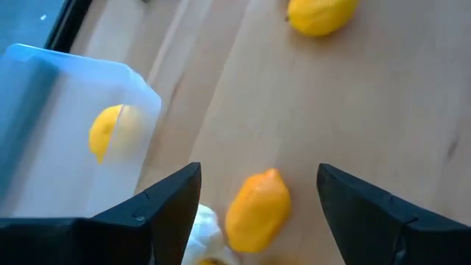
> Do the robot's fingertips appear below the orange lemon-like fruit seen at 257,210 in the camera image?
No.
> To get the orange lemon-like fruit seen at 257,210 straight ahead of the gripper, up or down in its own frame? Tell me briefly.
You'd move down.
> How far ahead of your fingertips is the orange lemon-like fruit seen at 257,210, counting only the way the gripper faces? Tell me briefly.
7.0 cm along the approach axis.
